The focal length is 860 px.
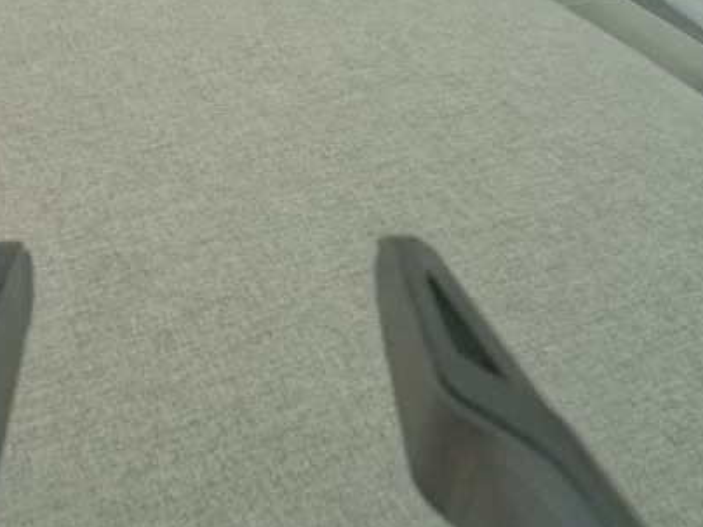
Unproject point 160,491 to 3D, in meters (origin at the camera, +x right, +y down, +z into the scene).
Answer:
(-0.045, 0.054, 0.202)

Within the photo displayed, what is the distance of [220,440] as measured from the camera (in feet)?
0.70

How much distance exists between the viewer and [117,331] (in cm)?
23.0

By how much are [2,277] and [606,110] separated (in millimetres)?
290

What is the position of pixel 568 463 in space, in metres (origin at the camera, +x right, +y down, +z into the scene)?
(0.018, 0.017, 0.079)

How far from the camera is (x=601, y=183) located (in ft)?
1.01

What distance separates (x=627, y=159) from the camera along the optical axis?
1.048ft

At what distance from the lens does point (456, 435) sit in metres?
0.09

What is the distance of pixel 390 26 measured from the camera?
37.5 centimetres

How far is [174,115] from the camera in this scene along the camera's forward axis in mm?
304

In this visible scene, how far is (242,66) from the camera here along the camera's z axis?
1.100ft

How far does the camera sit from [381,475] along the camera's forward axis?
0.21 meters

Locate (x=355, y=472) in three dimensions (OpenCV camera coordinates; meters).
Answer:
(0.000, 0.050, 0.214)

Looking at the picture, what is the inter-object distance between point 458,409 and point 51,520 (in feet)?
0.46

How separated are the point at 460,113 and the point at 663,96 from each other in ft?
0.30
